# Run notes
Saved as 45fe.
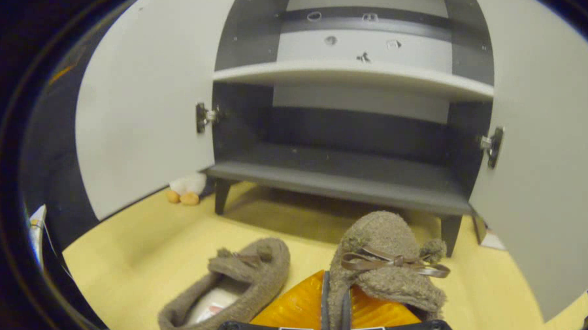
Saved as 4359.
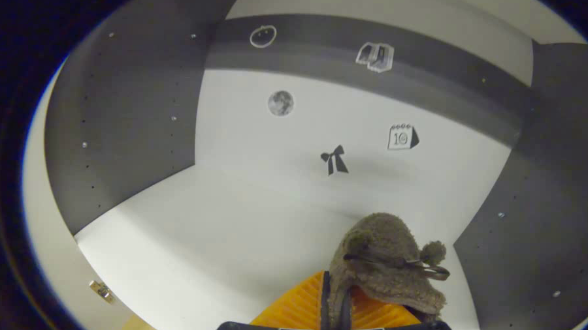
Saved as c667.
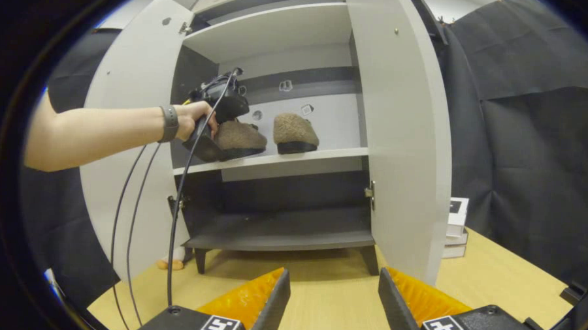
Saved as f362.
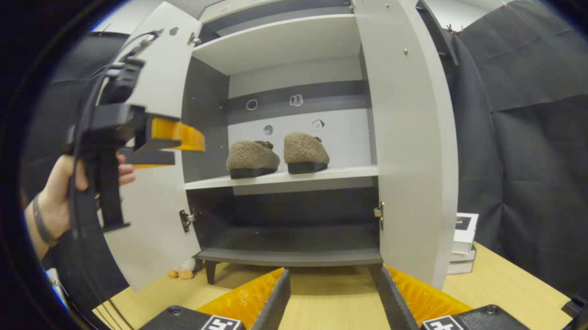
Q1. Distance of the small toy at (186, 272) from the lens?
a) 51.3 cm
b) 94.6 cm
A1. a) 51.3 cm

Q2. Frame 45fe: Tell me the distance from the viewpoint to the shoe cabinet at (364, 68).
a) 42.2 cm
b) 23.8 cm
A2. b) 23.8 cm

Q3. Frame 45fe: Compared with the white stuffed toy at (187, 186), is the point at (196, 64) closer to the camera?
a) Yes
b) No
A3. a) Yes

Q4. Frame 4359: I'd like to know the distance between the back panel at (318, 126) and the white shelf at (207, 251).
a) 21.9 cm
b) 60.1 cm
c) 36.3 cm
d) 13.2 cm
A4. a) 21.9 cm

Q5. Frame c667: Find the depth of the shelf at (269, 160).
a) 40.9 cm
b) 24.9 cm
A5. a) 40.9 cm

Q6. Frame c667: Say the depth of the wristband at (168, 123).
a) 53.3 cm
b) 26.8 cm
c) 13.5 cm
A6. b) 26.8 cm

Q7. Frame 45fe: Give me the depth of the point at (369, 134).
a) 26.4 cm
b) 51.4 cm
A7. b) 51.4 cm

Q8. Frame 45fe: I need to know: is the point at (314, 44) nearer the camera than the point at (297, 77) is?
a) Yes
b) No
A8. b) No

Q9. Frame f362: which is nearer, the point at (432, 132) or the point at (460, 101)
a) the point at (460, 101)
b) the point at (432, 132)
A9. b) the point at (432, 132)

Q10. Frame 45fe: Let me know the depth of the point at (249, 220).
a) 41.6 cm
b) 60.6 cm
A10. a) 41.6 cm

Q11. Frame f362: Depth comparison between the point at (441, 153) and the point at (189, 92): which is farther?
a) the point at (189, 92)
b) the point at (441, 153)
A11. a) the point at (189, 92)

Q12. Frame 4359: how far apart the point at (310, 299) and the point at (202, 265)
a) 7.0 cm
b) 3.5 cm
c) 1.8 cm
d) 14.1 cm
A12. d) 14.1 cm

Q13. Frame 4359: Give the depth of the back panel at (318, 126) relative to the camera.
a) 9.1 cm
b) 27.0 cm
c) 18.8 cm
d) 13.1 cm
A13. b) 27.0 cm

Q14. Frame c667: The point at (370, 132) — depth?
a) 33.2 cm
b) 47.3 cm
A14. a) 33.2 cm

